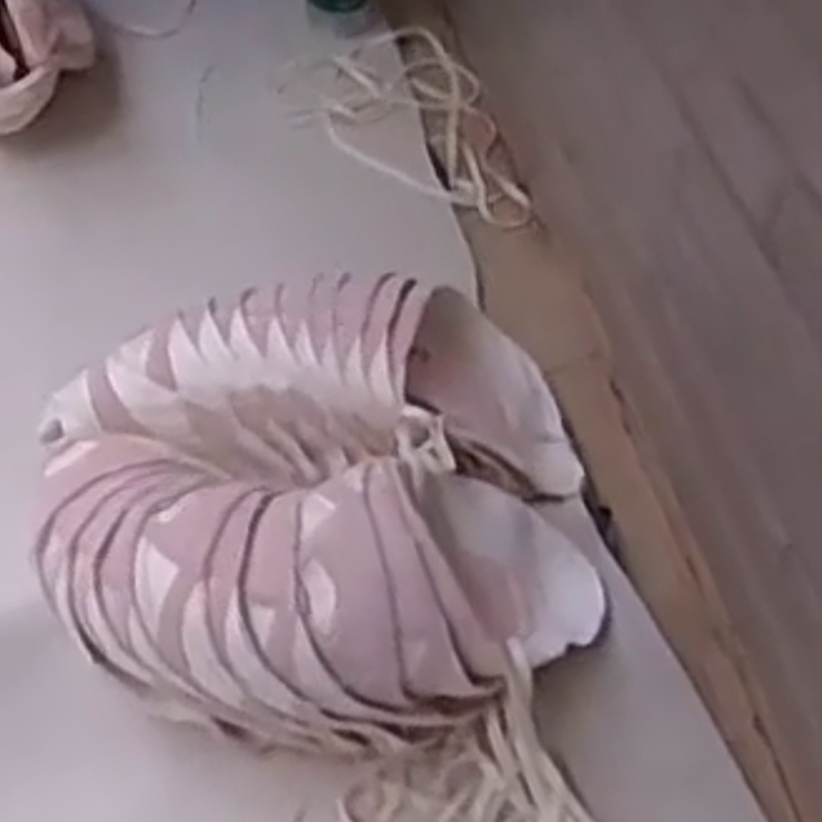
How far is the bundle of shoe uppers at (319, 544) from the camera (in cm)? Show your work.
Opposite edges: (34, 562), (593, 566)
True span ≈ 38.1 cm
Span in pixels = √((593 − 34)² + (566 − 562)²) = 559 px
Focal length ≈ 1480 px
Depth = focal length × true span ÷ span in pixels = 1480 × 38.1 ÷ 559 = 100.9 cm
